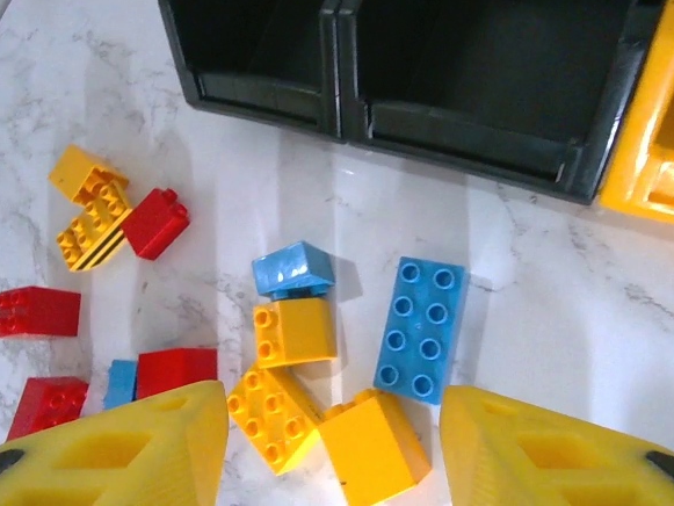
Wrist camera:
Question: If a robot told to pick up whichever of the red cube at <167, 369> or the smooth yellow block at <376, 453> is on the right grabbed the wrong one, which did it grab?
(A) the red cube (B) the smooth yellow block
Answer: (A) the red cube

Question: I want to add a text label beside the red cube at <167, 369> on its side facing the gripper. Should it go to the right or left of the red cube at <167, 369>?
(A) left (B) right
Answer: (B) right

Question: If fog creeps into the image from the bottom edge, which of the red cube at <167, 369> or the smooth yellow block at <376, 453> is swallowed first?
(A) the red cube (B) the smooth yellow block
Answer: (B) the smooth yellow block

